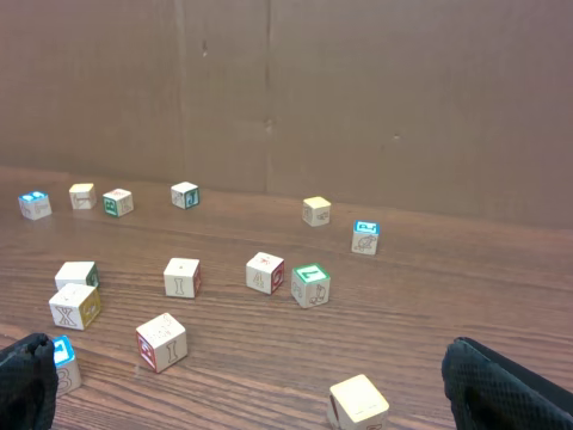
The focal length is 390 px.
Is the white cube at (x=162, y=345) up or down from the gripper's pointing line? In the gripper's frame, pointing straight at the white cube at (x=162, y=345) requires the gripper to move down.
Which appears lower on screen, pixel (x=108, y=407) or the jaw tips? Pixel (x=108, y=407) is lower in the image.
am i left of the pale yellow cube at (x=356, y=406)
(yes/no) yes
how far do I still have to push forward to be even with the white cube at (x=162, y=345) Looks like 16.3cm.
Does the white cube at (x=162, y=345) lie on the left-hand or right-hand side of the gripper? Easy: left.
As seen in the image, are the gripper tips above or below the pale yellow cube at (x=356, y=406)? In the image, the gripper tips are above the pale yellow cube at (x=356, y=406).
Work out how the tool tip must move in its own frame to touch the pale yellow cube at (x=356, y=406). It's 6.3cm to the right, 15.0cm down and 10.6cm forward in the gripper's frame.
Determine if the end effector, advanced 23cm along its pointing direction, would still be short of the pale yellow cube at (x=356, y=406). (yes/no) no
